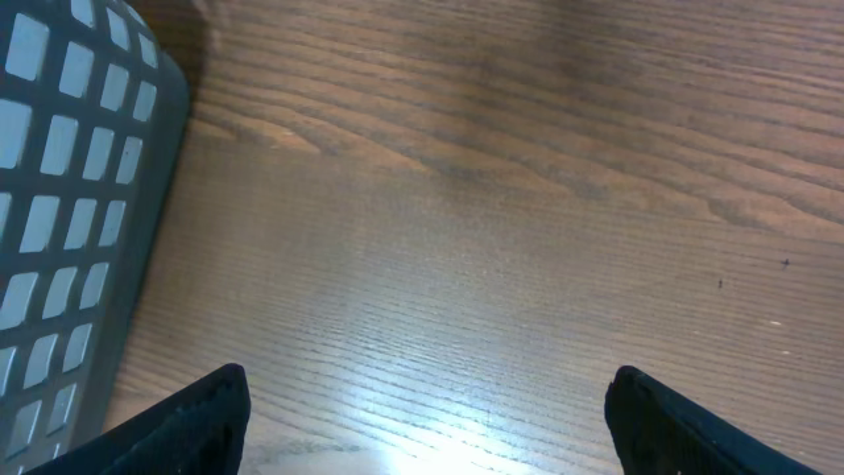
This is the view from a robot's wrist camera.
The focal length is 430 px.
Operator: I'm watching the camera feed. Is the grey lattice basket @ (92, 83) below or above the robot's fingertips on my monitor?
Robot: above
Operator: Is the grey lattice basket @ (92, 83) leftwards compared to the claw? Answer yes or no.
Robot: yes
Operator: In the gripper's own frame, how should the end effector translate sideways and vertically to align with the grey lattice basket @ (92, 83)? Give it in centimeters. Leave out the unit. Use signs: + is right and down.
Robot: (-15.5, -5.0)
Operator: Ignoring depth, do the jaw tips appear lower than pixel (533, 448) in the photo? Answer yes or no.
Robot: no
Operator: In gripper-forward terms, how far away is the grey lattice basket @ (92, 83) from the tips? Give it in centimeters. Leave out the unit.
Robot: 13.9
